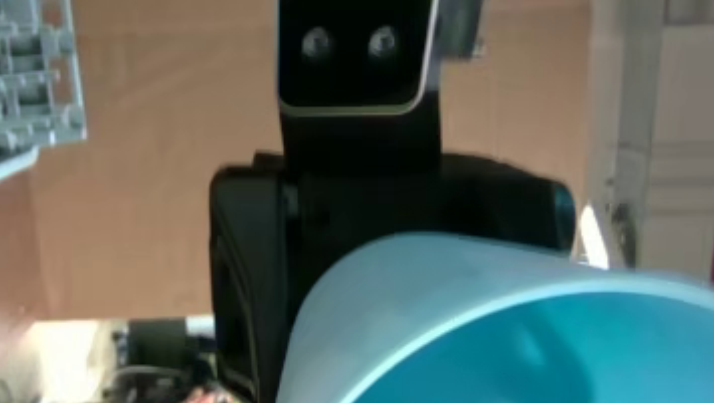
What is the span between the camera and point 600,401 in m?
0.128

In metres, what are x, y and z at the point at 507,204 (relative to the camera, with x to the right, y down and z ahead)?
(0.043, 0.001, 0.198)

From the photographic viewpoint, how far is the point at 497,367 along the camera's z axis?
0.146 m

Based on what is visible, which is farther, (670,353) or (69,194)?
(69,194)

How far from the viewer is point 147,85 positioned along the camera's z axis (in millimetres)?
870

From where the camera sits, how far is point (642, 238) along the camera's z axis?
337.9 cm

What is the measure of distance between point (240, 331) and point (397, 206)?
0.060m

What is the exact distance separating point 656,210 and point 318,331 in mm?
3559

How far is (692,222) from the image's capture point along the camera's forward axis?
337.3cm

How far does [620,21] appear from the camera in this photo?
3.465m

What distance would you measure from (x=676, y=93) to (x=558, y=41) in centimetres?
265.9

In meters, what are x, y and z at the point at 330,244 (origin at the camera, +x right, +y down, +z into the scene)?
(-0.008, 0.013, 0.197)

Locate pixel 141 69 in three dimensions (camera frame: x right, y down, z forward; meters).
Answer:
(-0.291, -0.178, 0.865)

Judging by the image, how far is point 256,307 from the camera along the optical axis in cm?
15.5

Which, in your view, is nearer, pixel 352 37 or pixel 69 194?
pixel 352 37

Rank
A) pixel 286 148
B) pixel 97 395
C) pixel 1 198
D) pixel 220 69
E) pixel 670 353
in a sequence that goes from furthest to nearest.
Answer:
pixel 97 395 > pixel 220 69 > pixel 1 198 > pixel 286 148 > pixel 670 353

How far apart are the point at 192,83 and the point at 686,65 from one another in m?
2.945

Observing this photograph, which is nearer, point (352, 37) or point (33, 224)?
point (352, 37)

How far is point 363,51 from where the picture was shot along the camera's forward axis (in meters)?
0.181

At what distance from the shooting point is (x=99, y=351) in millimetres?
3399

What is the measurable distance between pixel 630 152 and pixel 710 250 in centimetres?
60.7

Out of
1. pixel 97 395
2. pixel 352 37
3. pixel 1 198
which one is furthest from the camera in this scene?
pixel 97 395

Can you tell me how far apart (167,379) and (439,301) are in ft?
11.958
